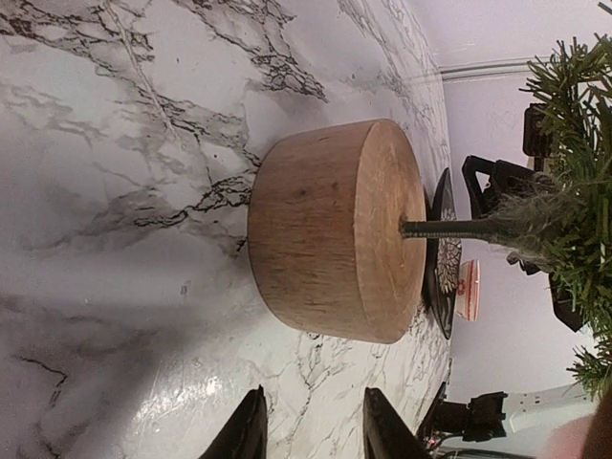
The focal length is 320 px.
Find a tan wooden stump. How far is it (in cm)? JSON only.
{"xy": [337, 270], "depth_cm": 11.3}
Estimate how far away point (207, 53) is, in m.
0.110
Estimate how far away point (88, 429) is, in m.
0.068
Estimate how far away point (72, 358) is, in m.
0.069
